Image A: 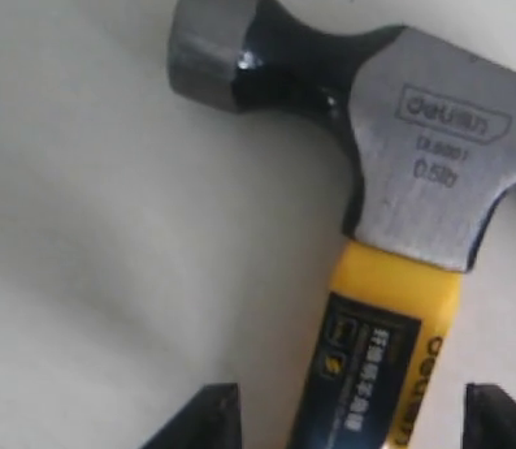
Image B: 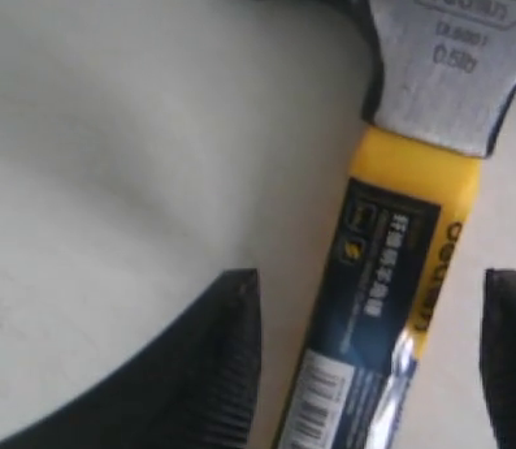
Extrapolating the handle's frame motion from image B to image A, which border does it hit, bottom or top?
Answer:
bottom
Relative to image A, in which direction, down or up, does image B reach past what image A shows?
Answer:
down
